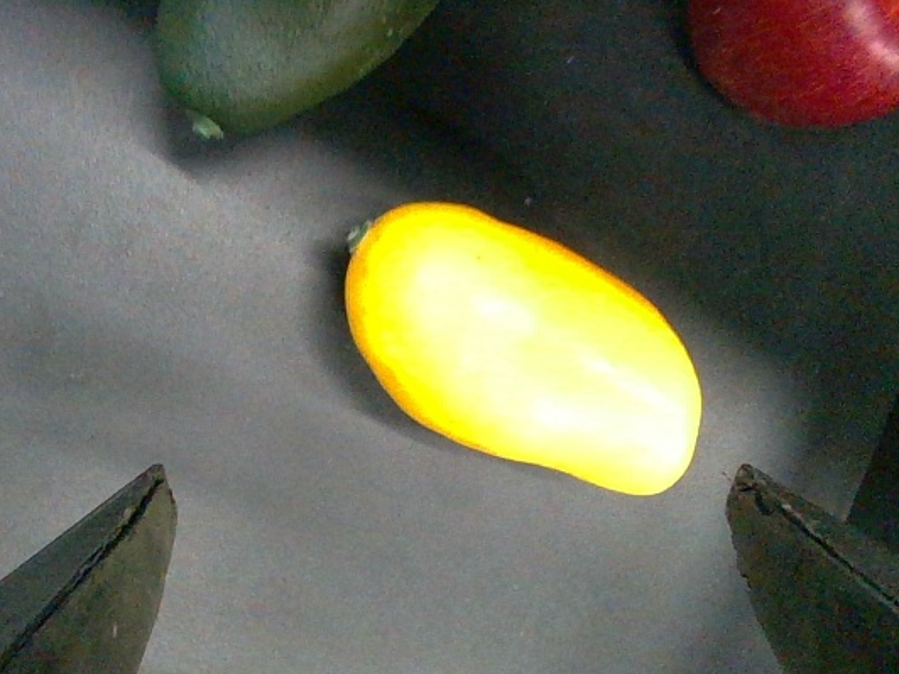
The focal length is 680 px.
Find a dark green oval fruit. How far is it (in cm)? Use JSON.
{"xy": [289, 4], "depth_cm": 14.1}
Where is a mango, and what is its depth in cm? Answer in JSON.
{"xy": [516, 340], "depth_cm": 16.9}
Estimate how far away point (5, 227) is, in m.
0.164
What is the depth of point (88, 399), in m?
0.174
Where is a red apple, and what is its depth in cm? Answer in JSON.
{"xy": [805, 10], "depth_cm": 17.9}
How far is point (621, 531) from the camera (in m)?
0.234
